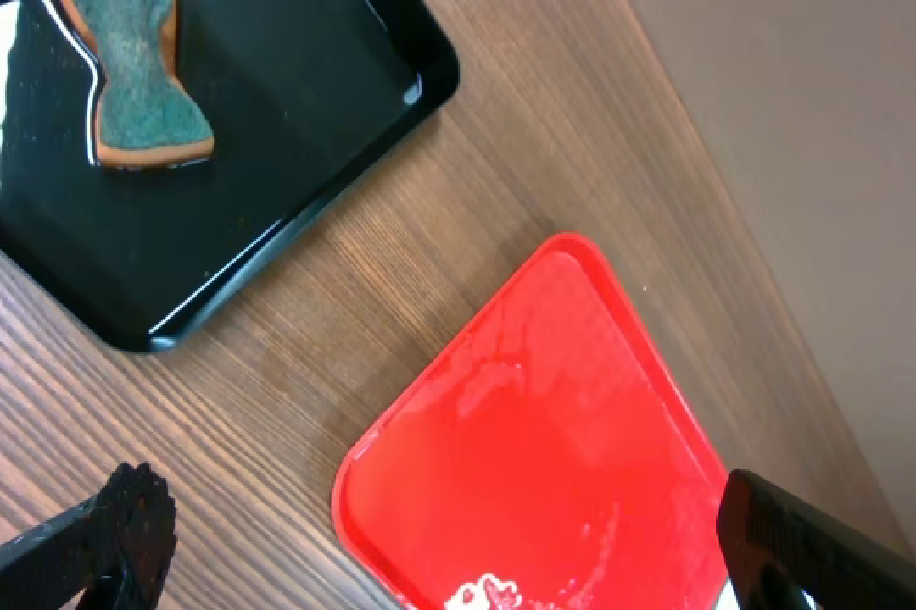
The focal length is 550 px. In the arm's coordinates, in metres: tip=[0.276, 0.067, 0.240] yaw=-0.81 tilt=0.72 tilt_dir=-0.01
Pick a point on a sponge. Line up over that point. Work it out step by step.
Sponge: at (151, 127)
Where the gripper would land: (207, 377)
Offset right in the picture ~ -0.034 m
Offset up in the picture ~ 0.128 m
Picture right, in the arm's axes = (cos(yaw), sin(yaw)) = (cos(-0.81), sin(-0.81)) = (0.689, -0.724)
Picture up, in the arm's axes = (-sin(yaw), cos(yaw)) = (0.724, 0.689)
Move = offset right * picture right + offset up * picture up = -0.034 * (0.689, -0.724) + 0.128 * (0.724, 0.689) = (0.069, 0.113) m
Target = tip + move = (0.276, 0.067) + (0.069, 0.113) = (0.345, 0.180) m
Distance to move = sqrt(0.069**2 + 0.113**2) = 0.132 m
Lined up before the move (within 0.02 m)? 0.132 >= 0.02, so no
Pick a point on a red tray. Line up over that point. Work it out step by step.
Red tray: at (530, 483)
Where the gripper would land: (207, 377)
Offset right in the picture ~ 0.239 m
Offset up in the picture ~ -0.092 m
Picture right, in the arm's axes = (cos(yaw), sin(yaw)) = (cos(-0.81), sin(-0.81)) = (0.689, -0.724)
Picture up, in the arm's axes = (-sin(yaw), cos(yaw)) = (0.724, 0.689)
Move = offset right * picture right + offset up * picture up = 0.239 * (0.689, -0.724) + (-0.092) * (0.724, 0.689) = (0.098, -0.236) m
Target = tip + move = (0.276, 0.067) + (0.098, -0.236) = (0.374, -0.169) m
Distance to move = sqrt(0.098**2 + (-0.236)**2) = 0.256 m
Lined up before the move (within 0.02 m)? 0.256 >= 0.02, so no
